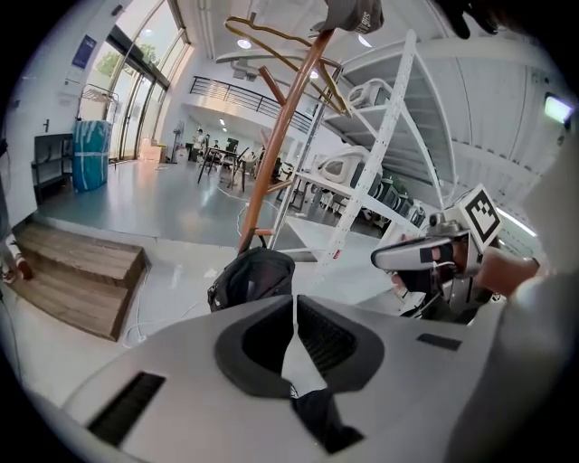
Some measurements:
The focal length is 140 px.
Query: Under 15 inches from the camera, the coat rack at x=288, y=118? (yes/no)
Result: yes
Query: Which of these is closer to the viewer: point x=399, y=185 or point x=360, y=184?
Result: I'd say point x=360, y=184.
Query: what is distance of point x=279, y=284 to the camera
Answer in inches.
Result: 15.4 inches from the camera.
Query: how far away is point x=245, y=266 from the camera in this shot
Answer in inches.
Result: I'd say 13.9 inches.
Query: Is the distance from the camera to point x=392, y=149 smaller than the distance from the camera to point x=249, y=230? (yes/no)
Result: no
Query: what depth is point x=289, y=190 at
Answer in inches.
Result: Point x=289, y=190 sits about 38.5 inches away.
Query: If you stretched a string from point x=249, y=230 straight to the coat rack at x=288, y=118, how long would it be? Answer in inches.
Result: It comes to 11.3 inches.
Query: what's the real distance point x=399, y=185 to point x=392, y=149
Answer in inches.
Result: ~10.5 inches
